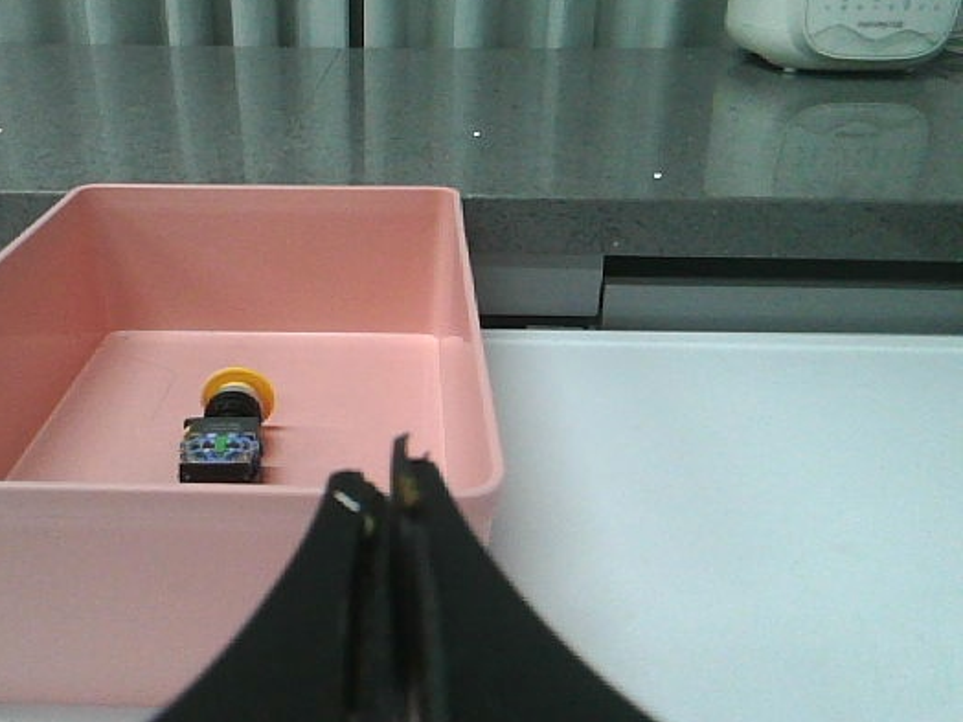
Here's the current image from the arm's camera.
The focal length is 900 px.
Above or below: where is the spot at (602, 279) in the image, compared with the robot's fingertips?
The spot at (602, 279) appears above the robot's fingertips in the image.

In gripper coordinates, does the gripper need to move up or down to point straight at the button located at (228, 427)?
You'd move down.

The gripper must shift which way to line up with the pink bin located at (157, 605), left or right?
Left!

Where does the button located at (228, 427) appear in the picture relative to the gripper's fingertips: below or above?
The button located at (228, 427) appears above the gripper's fingertips in the picture.

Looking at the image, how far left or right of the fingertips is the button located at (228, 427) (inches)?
Estimate: 2.9 inches to the left.

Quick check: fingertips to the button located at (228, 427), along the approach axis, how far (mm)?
288 millimeters or so.

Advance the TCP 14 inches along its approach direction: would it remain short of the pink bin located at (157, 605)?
no

